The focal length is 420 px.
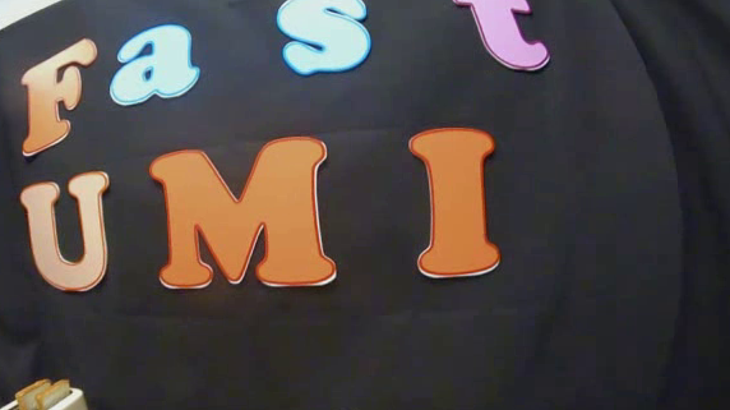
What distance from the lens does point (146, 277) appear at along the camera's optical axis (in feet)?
2.421

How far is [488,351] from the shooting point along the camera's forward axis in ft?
2.372

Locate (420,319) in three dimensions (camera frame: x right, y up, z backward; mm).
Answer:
(108, -230, -729)

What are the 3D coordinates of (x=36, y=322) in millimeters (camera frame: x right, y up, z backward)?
(-764, -307, -726)

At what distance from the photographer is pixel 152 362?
2.353ft

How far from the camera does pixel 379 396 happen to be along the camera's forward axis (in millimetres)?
711

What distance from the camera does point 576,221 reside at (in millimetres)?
751

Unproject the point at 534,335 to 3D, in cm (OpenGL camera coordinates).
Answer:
(34.2, -26.2, -72.7)

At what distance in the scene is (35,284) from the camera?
28.96 inches

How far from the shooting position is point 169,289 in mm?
735

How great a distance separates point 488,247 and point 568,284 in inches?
7.60

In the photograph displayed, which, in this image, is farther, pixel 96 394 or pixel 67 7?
pixel 67 7

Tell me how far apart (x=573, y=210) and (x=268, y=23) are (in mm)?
738

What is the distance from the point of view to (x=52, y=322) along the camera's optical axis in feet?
2.383

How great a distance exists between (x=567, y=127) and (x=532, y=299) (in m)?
0.390

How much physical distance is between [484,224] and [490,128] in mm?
206

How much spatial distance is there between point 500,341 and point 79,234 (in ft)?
2.968

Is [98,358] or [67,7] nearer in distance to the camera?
[98,358]

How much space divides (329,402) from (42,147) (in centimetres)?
92.7

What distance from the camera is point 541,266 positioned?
0.742 metres
